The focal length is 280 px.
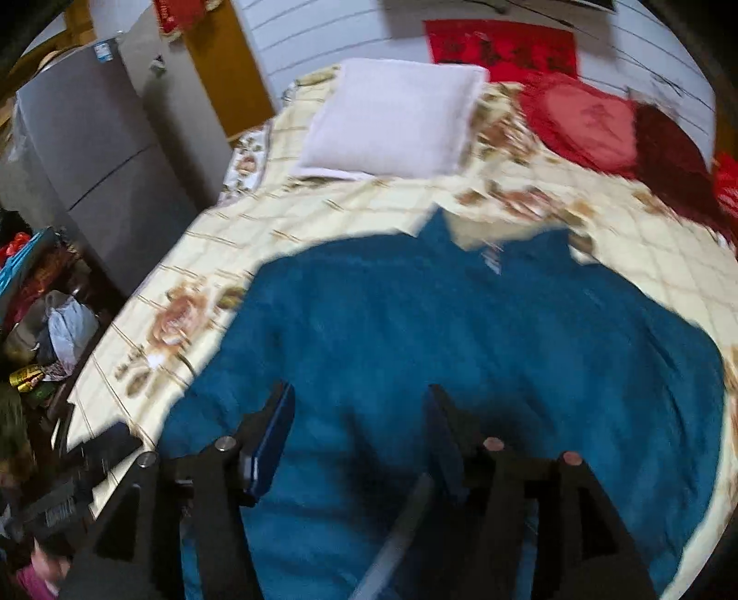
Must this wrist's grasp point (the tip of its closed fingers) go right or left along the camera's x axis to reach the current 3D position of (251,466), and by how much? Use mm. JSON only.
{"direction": "left", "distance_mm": 30}

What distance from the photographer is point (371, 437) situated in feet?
0.667

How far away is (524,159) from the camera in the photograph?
560mm

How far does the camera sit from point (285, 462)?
0.659ft

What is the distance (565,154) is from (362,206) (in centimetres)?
63.1

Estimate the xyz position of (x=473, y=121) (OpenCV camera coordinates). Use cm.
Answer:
(31.5, -52.4, 58.3)

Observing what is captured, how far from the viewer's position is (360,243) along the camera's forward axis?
34.1 centimetres

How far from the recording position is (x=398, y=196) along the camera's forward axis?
47.5 cm

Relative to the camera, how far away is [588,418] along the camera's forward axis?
141mm

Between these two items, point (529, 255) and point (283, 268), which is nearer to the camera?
point (529, 255)

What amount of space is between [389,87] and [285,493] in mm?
744

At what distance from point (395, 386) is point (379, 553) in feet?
0.437

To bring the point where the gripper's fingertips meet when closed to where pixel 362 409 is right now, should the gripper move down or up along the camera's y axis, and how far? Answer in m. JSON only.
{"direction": "down", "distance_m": 0.039}

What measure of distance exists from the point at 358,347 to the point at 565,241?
24.9 centimetres

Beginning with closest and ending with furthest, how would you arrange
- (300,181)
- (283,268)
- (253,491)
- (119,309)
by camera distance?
(253,491) < (283,268) < (300,181) < (119,309)

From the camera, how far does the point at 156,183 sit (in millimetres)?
956

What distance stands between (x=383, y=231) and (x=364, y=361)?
0.239 m

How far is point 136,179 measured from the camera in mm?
844

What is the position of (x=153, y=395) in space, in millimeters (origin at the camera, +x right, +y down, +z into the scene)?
(-285, 112, 312)

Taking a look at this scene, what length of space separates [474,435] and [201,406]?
0.865ft

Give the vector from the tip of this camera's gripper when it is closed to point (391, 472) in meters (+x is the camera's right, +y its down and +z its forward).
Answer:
(0.024, 0.076, 0.051)

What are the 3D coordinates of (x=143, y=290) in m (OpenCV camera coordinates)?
(-0.506, -0.060, 0.529)

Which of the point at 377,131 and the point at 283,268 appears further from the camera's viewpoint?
the point at 377,131

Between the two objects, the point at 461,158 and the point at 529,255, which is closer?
the point at 529,255

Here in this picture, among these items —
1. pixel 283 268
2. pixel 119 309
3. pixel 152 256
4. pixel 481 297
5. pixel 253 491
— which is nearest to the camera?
pixel 253 491

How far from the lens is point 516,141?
0.568m

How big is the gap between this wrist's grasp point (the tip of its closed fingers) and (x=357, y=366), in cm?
11.3
